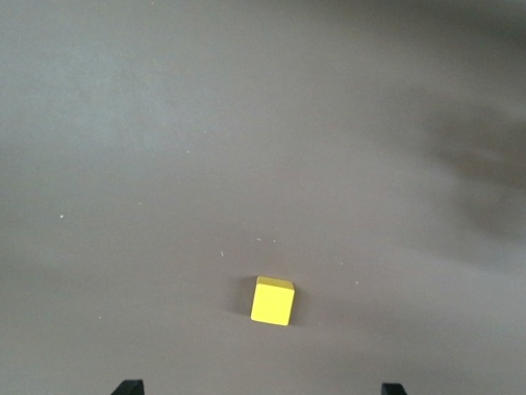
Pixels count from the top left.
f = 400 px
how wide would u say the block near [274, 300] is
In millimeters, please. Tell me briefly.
Measured across, the block near [274, 300] comes to 51mm.
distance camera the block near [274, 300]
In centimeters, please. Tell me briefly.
Relative to the camera, the block near [274, 300] sits at a depth of 52.4cm.
